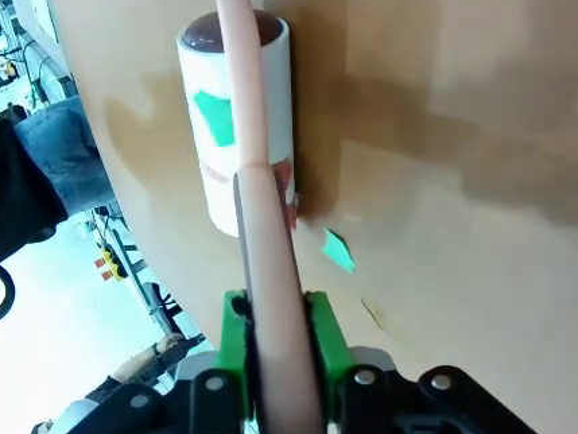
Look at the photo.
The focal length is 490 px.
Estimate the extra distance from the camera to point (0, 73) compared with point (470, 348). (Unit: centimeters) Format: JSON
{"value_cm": 299.8}
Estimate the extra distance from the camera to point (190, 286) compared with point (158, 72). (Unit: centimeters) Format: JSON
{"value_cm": 25.2}
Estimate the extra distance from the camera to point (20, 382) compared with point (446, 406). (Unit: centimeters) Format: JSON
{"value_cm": 281.7}
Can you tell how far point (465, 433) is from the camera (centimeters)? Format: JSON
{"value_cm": 9.5}
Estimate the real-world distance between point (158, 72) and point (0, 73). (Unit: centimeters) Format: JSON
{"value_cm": 367.9}
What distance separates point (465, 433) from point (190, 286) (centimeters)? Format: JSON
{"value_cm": 52.5}
